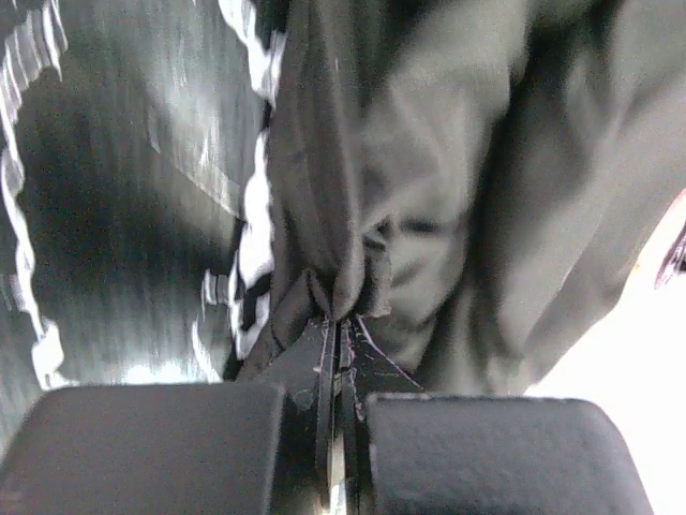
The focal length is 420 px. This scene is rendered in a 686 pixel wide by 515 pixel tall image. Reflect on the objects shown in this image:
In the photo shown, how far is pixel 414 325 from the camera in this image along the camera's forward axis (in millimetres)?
189

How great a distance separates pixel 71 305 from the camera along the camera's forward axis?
0.10 metres

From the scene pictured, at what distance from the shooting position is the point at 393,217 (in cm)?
14.8

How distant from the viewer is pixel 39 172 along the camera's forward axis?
0.08 m

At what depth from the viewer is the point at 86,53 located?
7.8 centimetres

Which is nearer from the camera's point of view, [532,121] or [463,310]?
[532,121]

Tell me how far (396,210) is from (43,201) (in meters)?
0.10

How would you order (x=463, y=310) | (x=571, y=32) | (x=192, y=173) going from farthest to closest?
(x=463, y=310) > (x=571, y=32) > (x=192, y=173)

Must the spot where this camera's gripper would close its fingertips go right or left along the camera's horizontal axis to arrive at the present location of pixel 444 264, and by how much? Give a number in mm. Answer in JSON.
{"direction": "right", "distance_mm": 46}

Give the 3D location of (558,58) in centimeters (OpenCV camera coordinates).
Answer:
(8.8, -8.3, 17.0)

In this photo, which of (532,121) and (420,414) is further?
(532,121)

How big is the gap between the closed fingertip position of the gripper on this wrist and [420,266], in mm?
45

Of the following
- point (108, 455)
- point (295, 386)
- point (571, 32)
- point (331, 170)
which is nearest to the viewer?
point (108, 455)

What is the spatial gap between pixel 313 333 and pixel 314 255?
0.088 feet

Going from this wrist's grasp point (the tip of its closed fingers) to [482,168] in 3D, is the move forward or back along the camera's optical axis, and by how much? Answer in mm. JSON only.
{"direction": "forward", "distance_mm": 29}

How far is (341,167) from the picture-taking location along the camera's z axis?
123mm

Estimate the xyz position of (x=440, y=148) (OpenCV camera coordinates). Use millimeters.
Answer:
(34, -40, 149)

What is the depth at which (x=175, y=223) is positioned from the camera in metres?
0.10

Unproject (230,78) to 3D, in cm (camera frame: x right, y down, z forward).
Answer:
(-2.6, -4.2, 9.6)

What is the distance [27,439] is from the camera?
3.1 cm

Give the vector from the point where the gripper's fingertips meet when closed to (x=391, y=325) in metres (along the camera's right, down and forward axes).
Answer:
(0.021, 0.007, 0.024)

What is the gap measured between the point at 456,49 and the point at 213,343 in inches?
4.74

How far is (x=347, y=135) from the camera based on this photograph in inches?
4.85

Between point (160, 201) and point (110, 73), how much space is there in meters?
0.03

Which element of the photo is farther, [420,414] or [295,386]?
[295,386]

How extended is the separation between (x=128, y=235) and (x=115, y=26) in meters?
0.04

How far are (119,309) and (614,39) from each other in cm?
21.0
